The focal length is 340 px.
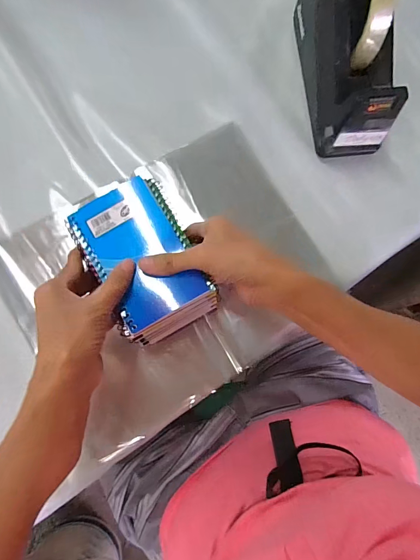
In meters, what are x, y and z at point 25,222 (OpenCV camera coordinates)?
(-0.202, -0.062, 0.388)

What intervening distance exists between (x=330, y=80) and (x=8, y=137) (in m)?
0.365

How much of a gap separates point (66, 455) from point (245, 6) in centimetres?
56.4

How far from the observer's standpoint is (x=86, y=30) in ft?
1.475

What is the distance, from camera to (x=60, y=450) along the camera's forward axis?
24.8cm

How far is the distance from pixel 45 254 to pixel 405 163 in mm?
454

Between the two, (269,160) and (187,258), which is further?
(269,160)

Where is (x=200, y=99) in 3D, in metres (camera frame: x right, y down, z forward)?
(-0.010, -0.220, 0.435)

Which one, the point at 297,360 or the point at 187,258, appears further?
the point at 297,360

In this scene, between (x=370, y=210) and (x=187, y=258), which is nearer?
(x=187, y=258)

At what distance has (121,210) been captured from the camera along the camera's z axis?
328 millimetres

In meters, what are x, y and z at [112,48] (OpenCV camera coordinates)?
(-0.120, -0.286, 0.449)

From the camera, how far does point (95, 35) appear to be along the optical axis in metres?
0.450

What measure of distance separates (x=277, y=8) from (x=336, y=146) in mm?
221

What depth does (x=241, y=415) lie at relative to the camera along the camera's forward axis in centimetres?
48.6

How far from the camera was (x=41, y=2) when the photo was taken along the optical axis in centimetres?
45.2

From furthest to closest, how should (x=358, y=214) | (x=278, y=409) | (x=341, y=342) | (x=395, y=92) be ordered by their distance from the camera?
(x=278, y=409) → (x=358, y=214) → (x=395, y=92) → (x=341, y=342)

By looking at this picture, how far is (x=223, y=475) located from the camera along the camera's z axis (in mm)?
403

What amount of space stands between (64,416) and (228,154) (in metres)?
0.331

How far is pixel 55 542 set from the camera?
2.868 feet

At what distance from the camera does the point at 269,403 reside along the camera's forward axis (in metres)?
0.481

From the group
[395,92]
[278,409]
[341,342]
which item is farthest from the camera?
[278,409]

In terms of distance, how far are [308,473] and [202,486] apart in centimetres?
14.5
